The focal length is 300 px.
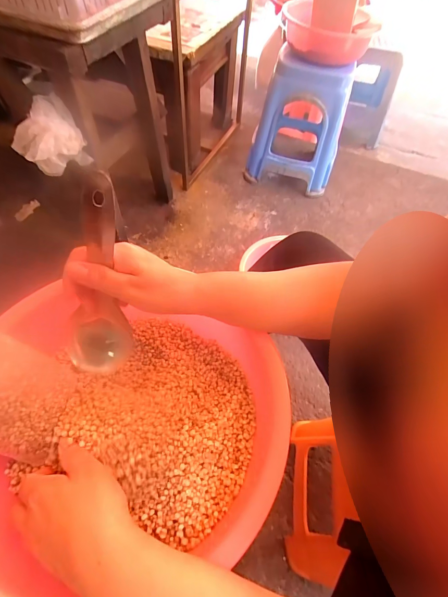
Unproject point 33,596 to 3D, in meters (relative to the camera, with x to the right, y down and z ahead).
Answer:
(-0.139, 0.218, 0.221)

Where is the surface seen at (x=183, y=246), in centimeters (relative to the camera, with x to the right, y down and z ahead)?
(-14.4, -18.7, 108.6)

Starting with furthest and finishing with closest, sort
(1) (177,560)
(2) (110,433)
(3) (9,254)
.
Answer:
(3) (9,254) > (2) (110,433) > (1) (177,560)

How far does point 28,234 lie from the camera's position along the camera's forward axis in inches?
44.22

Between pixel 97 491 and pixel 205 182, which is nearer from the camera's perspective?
pixel 97 491

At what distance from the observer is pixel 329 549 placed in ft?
1.60

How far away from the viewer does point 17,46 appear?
0.59 meters

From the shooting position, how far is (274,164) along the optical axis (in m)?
1.20

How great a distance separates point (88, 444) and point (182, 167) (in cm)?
136.6

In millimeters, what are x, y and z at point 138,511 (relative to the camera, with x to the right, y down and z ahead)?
(-82, 205, 291)

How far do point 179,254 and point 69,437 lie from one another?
2.722 ft

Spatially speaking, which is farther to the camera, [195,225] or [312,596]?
[195,225]

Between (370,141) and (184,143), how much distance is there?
121.8 centimetres

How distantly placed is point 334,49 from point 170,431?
3.912ft

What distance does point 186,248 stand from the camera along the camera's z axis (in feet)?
3.57

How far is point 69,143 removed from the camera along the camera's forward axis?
27.83 inches

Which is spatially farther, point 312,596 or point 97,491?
point 312,596

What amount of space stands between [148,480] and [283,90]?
3.851 feet

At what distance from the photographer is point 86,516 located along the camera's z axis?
8.54 inches

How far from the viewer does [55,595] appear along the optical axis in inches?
8.84

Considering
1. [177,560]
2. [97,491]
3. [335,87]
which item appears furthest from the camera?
[335,87]

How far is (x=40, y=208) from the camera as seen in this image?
1152mm

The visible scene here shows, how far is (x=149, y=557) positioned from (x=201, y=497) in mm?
92
